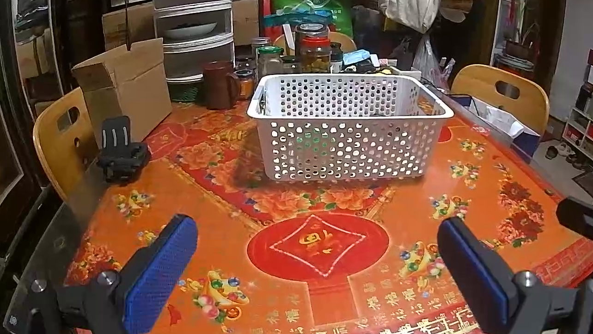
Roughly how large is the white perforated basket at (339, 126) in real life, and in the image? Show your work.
True size ≈ 26.8 cm
Edges: (257, 128), (442, 125)
Apparent size = √((442 − 257)² + (128 − 125)²) = 185 px
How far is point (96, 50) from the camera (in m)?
0.93
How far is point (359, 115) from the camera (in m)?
0.59
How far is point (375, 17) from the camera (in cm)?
134.5
